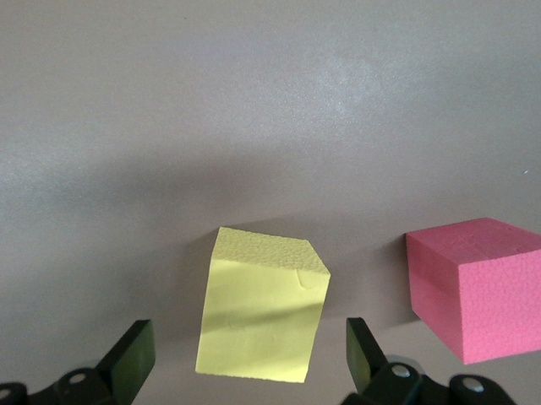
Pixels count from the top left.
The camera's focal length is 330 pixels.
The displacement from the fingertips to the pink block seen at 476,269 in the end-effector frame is 5 inches to the right, 1 inch up and 0 inches forward.
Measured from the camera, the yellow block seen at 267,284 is 6 inches away.
